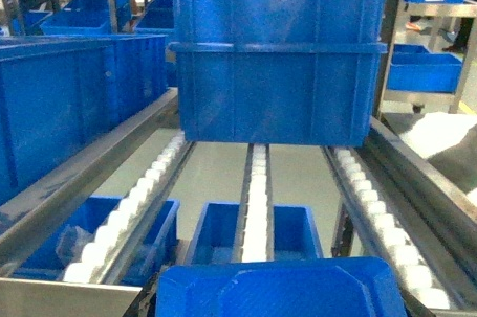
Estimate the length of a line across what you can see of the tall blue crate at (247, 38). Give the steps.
Actual size ≈ 33.1 cm
Opposite edges: (172, 38), (377, 38)
Size in the image = 377 − 172 = 205 px
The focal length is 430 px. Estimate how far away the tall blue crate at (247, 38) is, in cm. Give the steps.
Distance from the camera = focal length × actual size / size in the image = 430 × 33.1 / 205 = 69.4 cm
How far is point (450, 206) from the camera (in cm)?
46.4
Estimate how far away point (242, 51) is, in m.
0.689
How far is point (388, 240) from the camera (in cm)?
44.0
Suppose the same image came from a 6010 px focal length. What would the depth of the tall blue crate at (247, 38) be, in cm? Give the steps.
Distance from the camera = focal length × actual size / size in the image = 6010 × 33.1 / 205 = 970.4 cm
